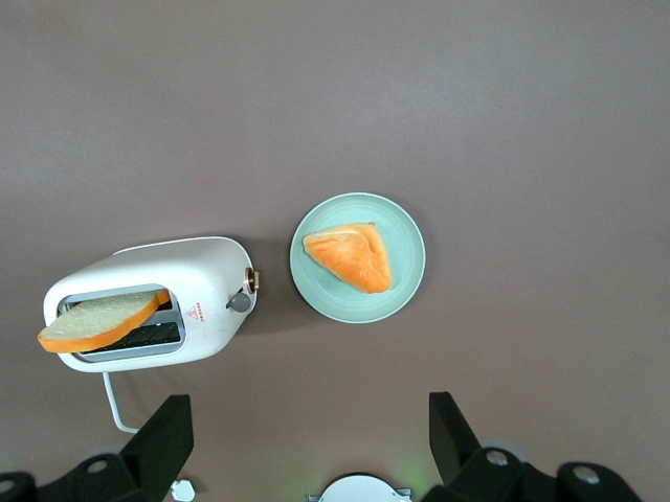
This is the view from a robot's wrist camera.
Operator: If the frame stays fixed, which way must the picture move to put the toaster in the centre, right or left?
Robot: Right
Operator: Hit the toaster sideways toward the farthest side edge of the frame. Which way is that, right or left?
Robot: Right
